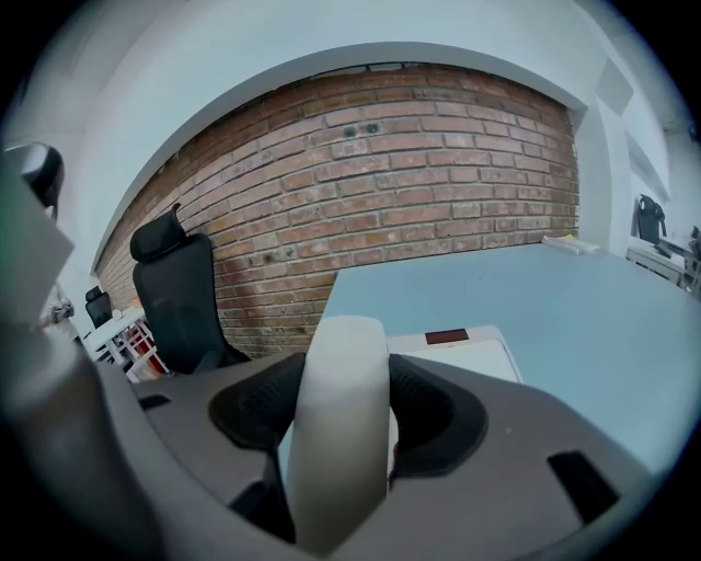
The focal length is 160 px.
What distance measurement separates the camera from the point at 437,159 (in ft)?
1.391

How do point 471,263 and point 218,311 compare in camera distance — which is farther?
point 218,311

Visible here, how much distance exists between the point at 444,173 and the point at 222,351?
38.35 inches

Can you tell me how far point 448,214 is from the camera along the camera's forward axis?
1.592ft

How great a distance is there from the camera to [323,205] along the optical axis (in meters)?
0.515

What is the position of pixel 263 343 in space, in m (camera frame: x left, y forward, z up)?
(0.456, 0.788, -0.360)

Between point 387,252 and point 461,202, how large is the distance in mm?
310

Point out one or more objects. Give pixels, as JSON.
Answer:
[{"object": "handset", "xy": [338, 427]}]

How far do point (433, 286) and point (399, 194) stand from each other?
12.01 inches

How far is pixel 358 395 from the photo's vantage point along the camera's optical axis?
0.247 ft

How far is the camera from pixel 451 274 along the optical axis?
410 mm

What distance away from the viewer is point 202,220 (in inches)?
22.15

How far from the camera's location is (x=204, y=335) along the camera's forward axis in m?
0.472

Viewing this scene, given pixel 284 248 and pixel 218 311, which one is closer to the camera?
pixel 284 248

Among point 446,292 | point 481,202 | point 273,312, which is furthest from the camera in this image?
point 273,312

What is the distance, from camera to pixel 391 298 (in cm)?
37.6

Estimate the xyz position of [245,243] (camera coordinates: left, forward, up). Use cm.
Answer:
(40.8, 58.7, 12.7)

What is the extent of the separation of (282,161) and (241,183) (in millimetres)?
180
